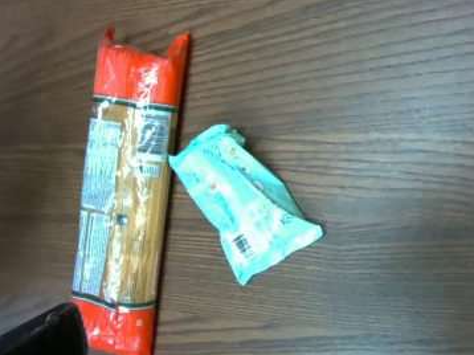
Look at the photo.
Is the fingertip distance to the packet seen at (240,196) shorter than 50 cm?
yes

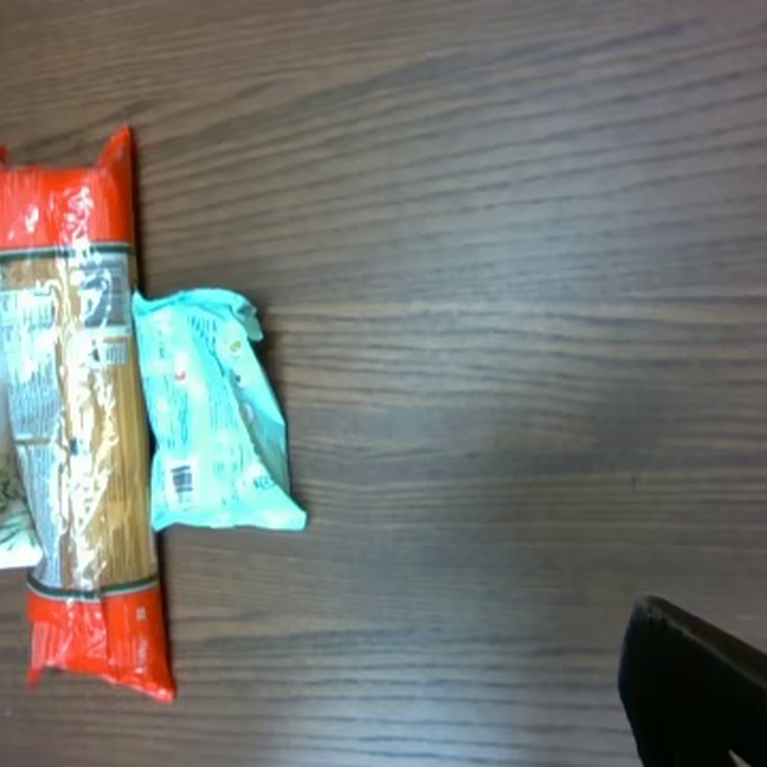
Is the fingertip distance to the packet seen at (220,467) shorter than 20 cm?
no

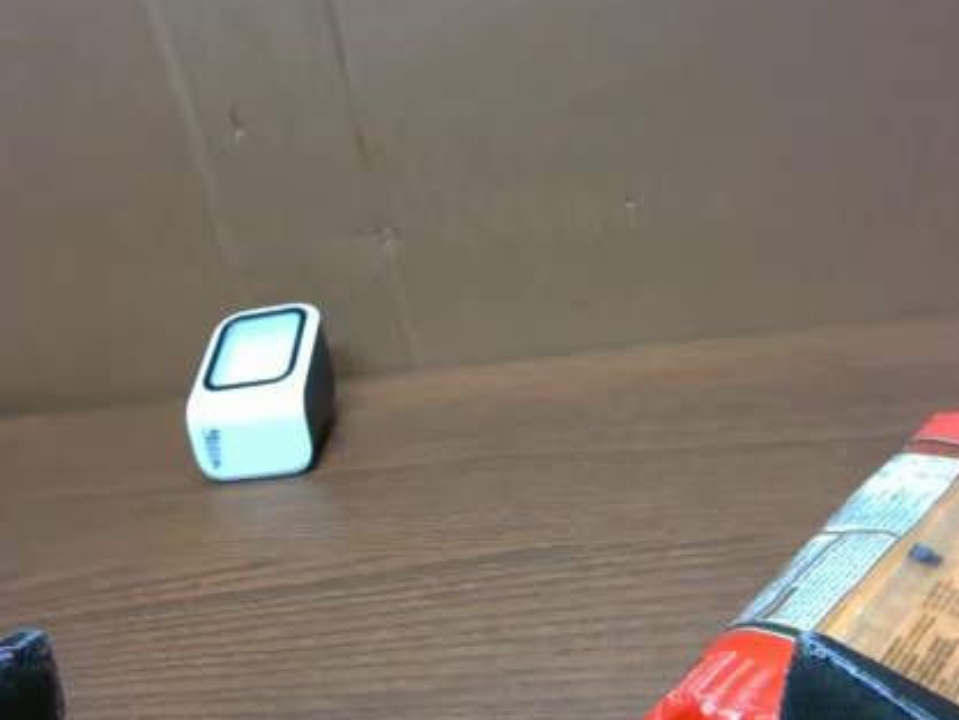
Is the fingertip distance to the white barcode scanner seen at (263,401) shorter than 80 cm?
yes

